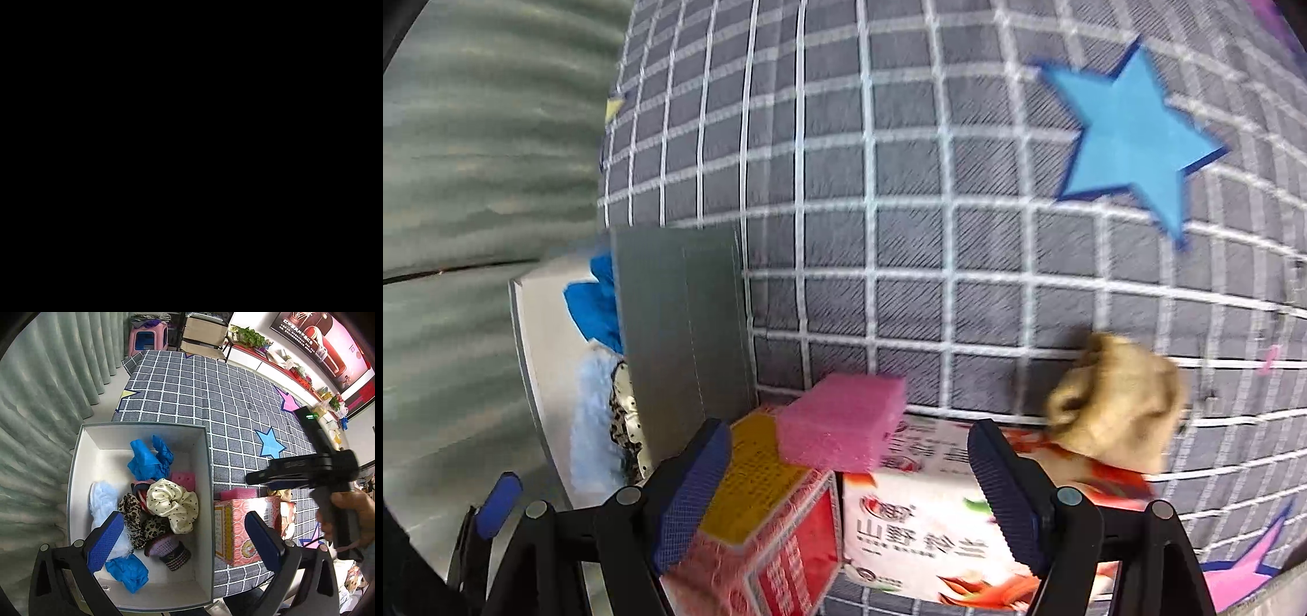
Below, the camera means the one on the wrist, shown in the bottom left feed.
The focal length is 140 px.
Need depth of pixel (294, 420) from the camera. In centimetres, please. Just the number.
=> 44.0
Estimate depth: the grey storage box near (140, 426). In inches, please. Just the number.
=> 8.2
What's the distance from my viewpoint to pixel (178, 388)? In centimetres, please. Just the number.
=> 35.1
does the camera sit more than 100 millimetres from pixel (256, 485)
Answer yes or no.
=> yes
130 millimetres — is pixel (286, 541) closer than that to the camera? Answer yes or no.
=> yes
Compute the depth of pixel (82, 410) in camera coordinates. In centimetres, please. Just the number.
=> 73.3
